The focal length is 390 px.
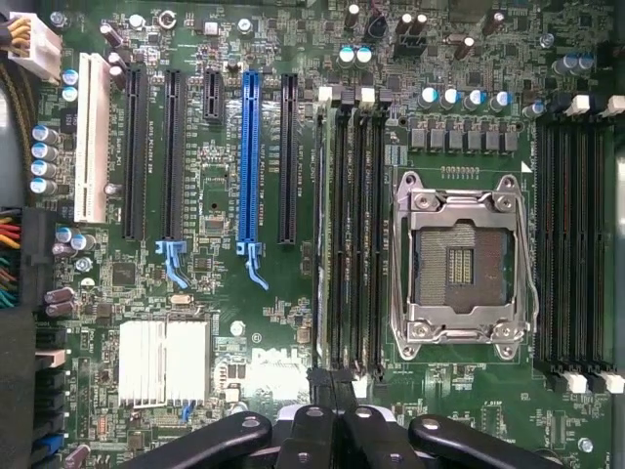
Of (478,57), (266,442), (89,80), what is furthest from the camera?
(478,57)

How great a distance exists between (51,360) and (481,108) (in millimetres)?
269

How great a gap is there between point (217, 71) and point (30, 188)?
0.384 ft

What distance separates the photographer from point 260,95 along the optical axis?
0.21m

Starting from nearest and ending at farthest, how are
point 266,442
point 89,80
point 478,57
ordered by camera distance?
1. point 266,442
2. point 89,80
3. point 478,57

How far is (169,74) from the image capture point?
0.20m

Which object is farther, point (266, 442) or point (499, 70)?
point (499, 70)

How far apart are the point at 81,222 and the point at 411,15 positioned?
215 millimetres

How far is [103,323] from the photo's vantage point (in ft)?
0.67

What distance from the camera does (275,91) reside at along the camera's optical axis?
8.35 inches

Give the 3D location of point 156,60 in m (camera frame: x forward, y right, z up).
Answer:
(0.209, -0.085, 0.098)

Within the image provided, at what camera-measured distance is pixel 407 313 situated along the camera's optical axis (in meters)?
0.21

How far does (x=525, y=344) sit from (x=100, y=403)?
0.775 feet

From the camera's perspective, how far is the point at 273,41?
0.21 m

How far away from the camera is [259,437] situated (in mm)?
87

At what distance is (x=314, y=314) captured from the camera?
0.21m

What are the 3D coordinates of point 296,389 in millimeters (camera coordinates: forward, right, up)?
(209, -8, -82)

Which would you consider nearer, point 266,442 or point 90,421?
point 266,442

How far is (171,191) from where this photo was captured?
20.6cm

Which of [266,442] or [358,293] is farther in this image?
[358,293]

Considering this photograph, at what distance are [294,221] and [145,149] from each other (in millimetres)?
90

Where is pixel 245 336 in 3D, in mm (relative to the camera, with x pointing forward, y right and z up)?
(209, -36, -53)

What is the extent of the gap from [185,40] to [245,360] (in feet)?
0.59
